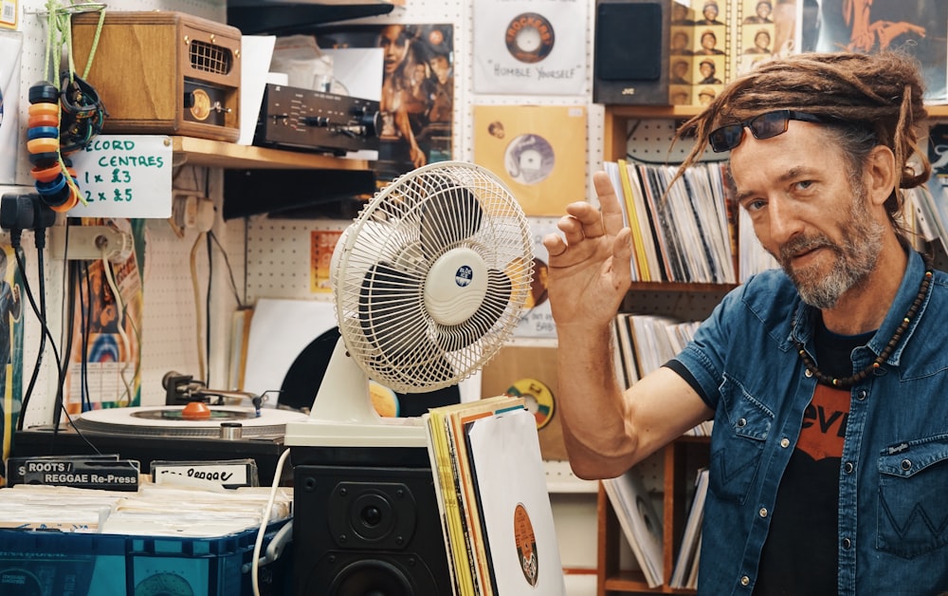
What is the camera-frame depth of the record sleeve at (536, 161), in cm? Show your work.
Opposite edges: (473, 161), (587, 161)
Real size parallel to the image plane: about 28.1 cm
Size in pixels = 587 - 473 = 114 px
Focal length: about 1080 px
Depth = focal length * real size / size in pixels = 1080 * 28.1 / 114 = 266.2 cm
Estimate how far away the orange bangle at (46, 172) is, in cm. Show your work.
Opposite edges: (32, 176), (62, 170)
Real size parallel to the image plane: about 4.9 cm
Size in pixels = sqrt((62 - 32)^2 + (176 - 170)^2) = 31 px
Depth = focal length * real size / size in pixels = 1080 * 4.9 / 31 = 170.7 cm
